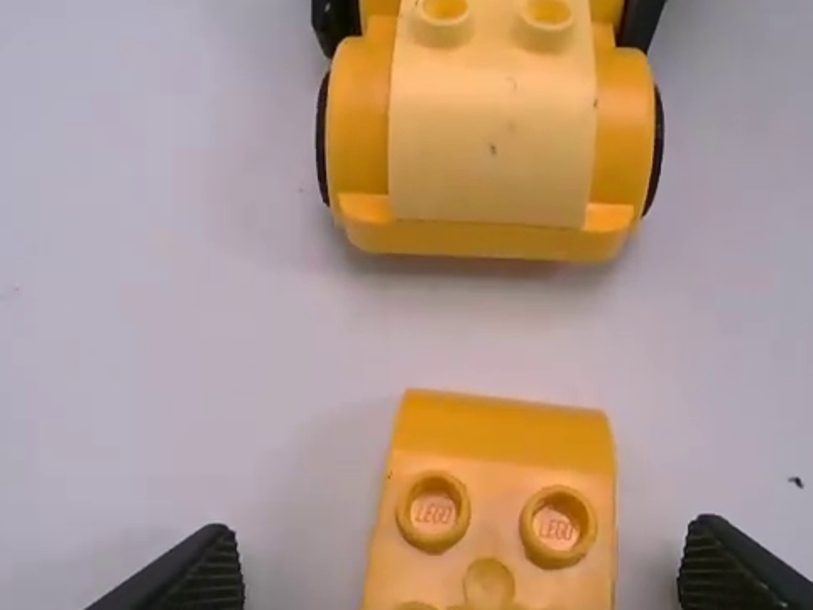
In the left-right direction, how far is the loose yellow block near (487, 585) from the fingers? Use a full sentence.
Taken left-right from the claw, the loose yellow block near (487, 585) is located 3 mm to the right.

